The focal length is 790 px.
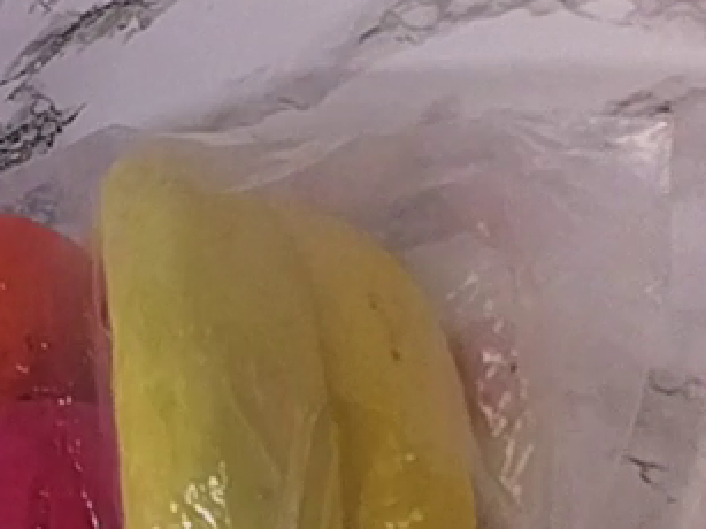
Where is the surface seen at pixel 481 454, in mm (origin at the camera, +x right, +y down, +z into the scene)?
(24, 35, 143)

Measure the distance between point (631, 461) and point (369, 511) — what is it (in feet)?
0.18

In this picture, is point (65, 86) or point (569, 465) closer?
point (569, 465)

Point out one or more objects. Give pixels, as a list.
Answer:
- yellow banana (290,461)

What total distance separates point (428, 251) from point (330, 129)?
0.192 ft

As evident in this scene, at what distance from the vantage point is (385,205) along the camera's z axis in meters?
0.19

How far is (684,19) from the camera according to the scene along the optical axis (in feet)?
0.55

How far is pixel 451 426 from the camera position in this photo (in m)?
0.13

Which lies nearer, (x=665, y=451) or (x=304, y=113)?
(x=665, y=451)

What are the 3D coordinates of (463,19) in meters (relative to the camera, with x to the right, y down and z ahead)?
(0.030, -0.065, 0.203)

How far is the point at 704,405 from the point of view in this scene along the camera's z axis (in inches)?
5.42

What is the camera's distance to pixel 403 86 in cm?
20.7

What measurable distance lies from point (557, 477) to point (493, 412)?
0.059ft

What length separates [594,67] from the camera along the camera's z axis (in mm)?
176

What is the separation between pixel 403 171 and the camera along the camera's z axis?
0.19m

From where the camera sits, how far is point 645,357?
5.80 inches

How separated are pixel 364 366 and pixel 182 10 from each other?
0.654ft
